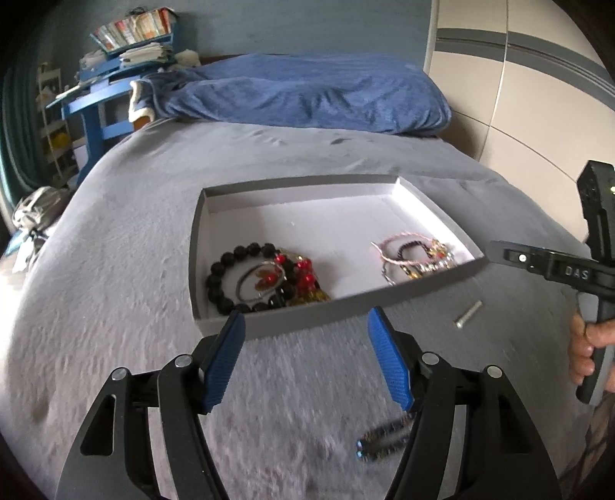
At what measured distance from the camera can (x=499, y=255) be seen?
6.02 inches

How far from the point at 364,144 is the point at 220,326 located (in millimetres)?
638

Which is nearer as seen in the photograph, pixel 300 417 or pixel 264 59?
pixel 300 417

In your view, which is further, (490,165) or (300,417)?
(490,165)

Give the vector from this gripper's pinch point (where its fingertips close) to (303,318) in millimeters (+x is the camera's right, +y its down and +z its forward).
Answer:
(-3, 11, 34)

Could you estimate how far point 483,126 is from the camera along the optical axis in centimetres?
105.8

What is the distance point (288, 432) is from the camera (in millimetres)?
119

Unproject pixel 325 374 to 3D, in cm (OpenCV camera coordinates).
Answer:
(1.3, 8.4, 15.2)

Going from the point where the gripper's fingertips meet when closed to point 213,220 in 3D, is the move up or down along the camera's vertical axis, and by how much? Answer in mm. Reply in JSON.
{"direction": "up", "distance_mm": 76}

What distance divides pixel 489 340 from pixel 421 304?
8.7 centimetres

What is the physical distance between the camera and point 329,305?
162 millimetres

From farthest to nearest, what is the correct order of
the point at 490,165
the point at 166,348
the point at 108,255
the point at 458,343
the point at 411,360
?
the point at 490,165, the point at 108,255, the point at 458,343, the point at 166,348, the point at 411,360

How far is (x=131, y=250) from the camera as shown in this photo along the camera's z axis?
0.719 ft

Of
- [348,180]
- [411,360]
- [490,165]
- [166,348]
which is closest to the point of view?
[411,360]

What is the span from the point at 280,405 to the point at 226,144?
559mm

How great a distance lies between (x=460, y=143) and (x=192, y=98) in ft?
5.486

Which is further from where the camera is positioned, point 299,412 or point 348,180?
point 348,180

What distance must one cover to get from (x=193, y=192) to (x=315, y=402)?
327 mm

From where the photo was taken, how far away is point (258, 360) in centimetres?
15.5

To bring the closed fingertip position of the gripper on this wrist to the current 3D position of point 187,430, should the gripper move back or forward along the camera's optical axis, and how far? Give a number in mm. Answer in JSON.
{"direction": "back", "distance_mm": 87}

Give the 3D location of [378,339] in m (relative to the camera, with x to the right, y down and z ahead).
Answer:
(0.032, 0.038, 0.098)

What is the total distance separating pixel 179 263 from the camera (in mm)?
217

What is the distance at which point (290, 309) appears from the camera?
0.151 meters

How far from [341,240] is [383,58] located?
1.240 m

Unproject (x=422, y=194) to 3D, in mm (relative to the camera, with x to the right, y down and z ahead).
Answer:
(164, -87, 305)

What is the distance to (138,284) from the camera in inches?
7.43

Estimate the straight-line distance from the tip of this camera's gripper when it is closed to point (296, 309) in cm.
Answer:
2.2
